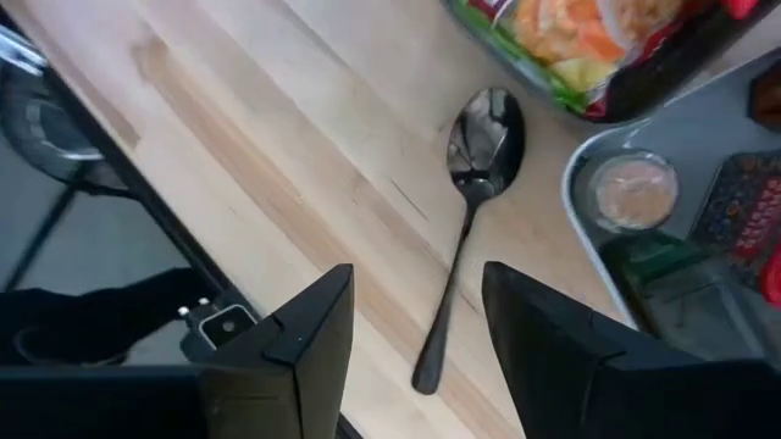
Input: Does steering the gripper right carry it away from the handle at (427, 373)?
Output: No.
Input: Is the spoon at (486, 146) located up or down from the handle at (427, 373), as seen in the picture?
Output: Up.
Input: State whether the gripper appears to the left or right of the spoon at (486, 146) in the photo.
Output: Left.
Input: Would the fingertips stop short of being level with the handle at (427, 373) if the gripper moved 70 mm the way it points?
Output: Yes.
